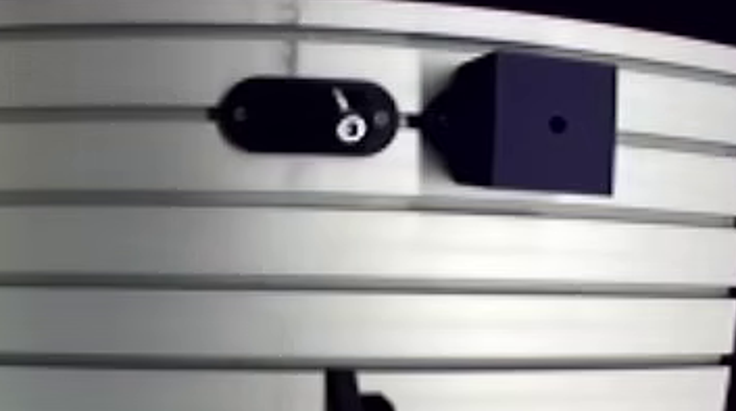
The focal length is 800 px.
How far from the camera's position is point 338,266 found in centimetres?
48.5

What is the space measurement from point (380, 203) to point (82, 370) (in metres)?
0.210

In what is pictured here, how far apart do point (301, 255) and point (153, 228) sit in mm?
90

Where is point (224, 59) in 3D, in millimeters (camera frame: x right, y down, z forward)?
(-84, -88, 466)

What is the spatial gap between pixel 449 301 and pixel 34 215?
261 millimetres

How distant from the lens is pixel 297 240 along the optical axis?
1.574 ft

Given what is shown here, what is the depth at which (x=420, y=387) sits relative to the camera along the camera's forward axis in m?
0.499

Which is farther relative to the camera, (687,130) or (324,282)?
(687,130)

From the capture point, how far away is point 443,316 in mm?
499

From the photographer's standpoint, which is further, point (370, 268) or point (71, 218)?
point (370, 268)

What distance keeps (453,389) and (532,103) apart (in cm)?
19.1

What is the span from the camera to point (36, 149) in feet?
1.470

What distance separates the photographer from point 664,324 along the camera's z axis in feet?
1.734

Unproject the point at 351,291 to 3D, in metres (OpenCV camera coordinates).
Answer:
(-0.010, 0.052, 0.489)

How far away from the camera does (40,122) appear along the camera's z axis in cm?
44.8

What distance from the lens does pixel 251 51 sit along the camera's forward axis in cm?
46.9

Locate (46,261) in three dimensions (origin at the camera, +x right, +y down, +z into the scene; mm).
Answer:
(-192, 32, 453)

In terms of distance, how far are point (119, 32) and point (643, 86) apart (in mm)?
339

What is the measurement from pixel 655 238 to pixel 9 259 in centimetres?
42.1

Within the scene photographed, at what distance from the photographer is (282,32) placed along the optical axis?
476 millimetres
